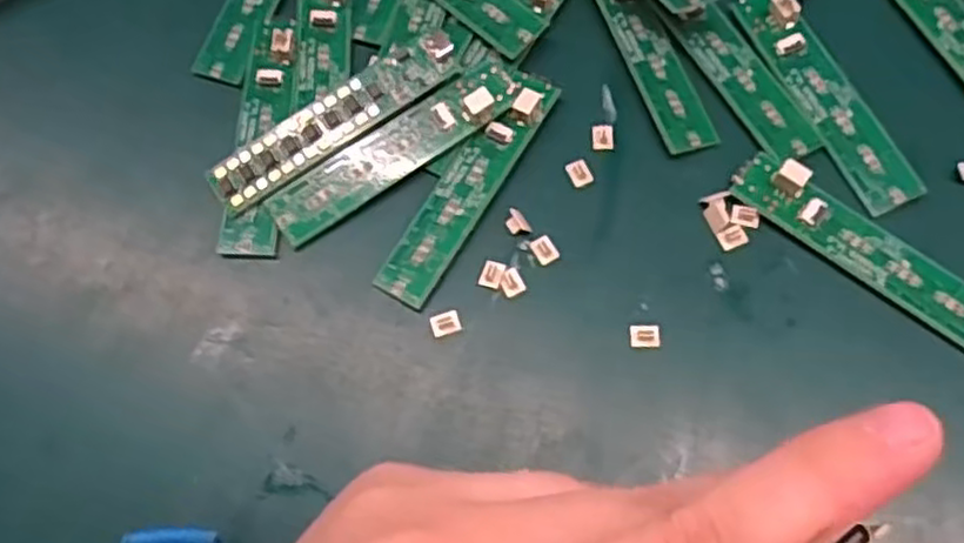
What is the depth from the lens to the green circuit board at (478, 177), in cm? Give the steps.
Edge pixels: (539, 77), (394, 297)
True span across the line of sight ≈ 7.9 cm
Apparent span = √((539 - 394)² + (297 - 77)²) = 263 px
Focal length ≈ 810 px
Distance = focal length × true span / apparent span = 810 × 7.9 / 263 = 24.3 cm
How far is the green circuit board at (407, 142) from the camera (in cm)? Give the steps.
Edge pixels: (278, 226), (511, 73)
True span across the line of sight ≈ 8.5 cm
Apparent span = √((511 - 278)² + (226 - 73)²) = 279 px
Distance = focal length × true span / apparent span = 810 × 8.5 / 279 = 24.7 cm
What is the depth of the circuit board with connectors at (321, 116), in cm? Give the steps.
Edge pixels: (217, 197), (452, 42)
True span across the line of sight ≈ 8.6 cm
Apparent span = √((452 - 217)² + (197 - 42)²) = 282 px
Distance = focal length × true span / apparent span = 810 × 8.6 / 282 = 24.7 cm
